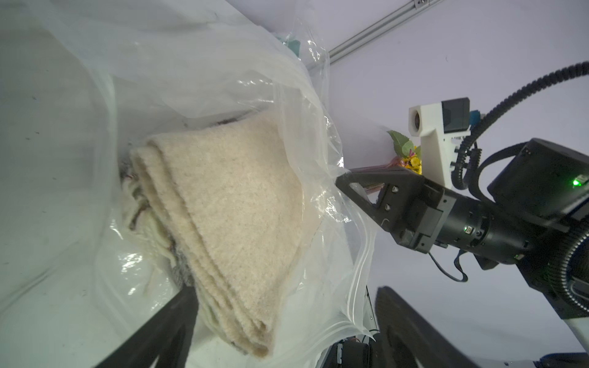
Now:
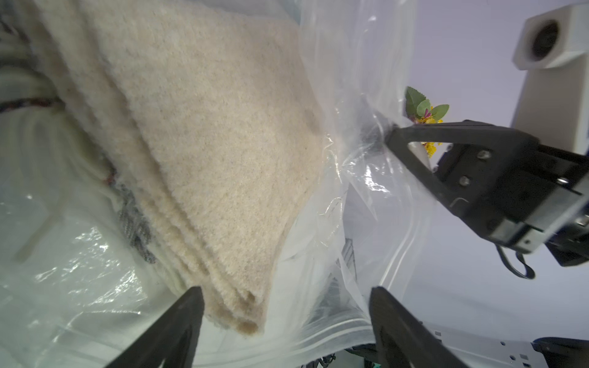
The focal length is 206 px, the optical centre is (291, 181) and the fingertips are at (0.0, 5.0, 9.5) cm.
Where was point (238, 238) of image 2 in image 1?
[252, 280]
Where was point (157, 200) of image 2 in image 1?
[200, 259]
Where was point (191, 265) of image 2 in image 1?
[221, 302]
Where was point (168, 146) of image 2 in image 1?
[207, 224]
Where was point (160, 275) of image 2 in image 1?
[199, 313]
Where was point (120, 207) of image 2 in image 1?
[175, 264]
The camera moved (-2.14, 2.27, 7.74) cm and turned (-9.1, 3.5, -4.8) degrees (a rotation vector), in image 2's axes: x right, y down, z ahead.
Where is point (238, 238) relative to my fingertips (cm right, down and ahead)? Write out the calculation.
Same point in image 1: (252, 280)
Lens distortion: small
Corrected for the turn = (252, 280) rotated by (9.1, -3.5, 4.8) degrees = (235, 240)
Parallax in x = 235 − 238 = -3 px, too small to triangulate
Depth ≈ 17.5 cm
Right of the camera ≈ -4.5 cm
Down from the camera ≈ 4.5 cm
From the fingertips = (right, down, depth) − fingertips = (-4.5, 4.5, 17.5) − (0.0, 5.0, 9.5) = (-4.5, -0.5, 8.0) cm
Between the fingers? no
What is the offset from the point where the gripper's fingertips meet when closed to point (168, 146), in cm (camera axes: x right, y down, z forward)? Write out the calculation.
Same point in image 1: (207, 224)
Lens distortion: small, but non-square pixels can throw off triangulation
Depth ≈ 13.0 cm
Right of the camera ≈ -7.7 cm
Down from the camera ≈ -2.0 cm
From the fingertips = (right, down, depth) − fingertips = (-7.7, -2.0, 13.0) − (0.0, 5.0, 9.5) = (-7.7, -7.0, 3.5) cm
Between the fingers? no
